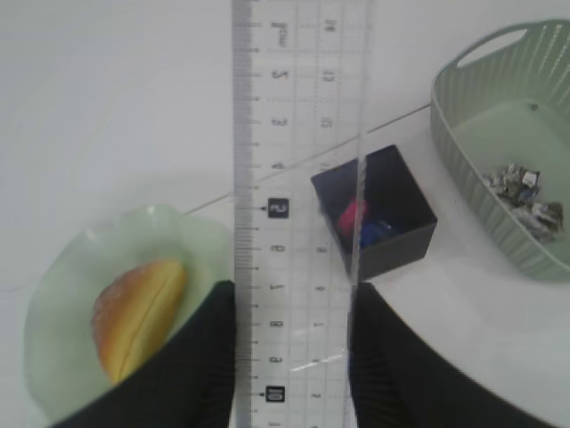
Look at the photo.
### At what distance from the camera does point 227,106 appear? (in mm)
514 mm

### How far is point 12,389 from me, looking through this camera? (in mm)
437 mm

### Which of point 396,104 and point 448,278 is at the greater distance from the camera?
Point 396,104

